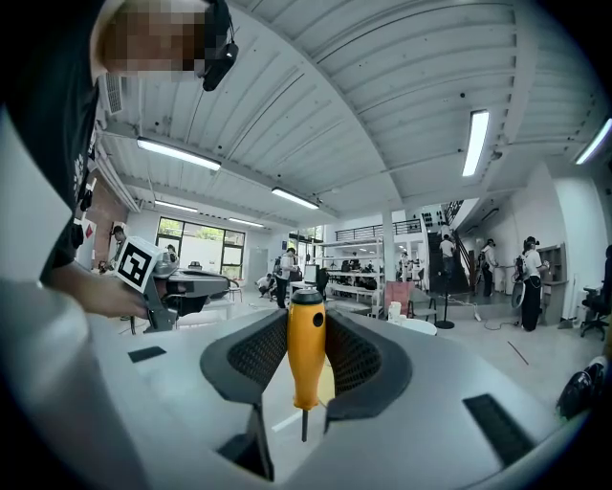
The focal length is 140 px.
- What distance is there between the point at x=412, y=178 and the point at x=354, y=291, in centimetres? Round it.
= 279
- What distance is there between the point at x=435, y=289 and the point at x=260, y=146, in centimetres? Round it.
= 599
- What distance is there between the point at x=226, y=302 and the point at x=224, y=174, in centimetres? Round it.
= 253
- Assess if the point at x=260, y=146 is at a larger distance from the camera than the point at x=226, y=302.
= yes
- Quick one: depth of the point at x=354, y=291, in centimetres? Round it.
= 326
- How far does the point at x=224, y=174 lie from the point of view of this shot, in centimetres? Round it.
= 262
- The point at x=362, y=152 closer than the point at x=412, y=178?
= yes
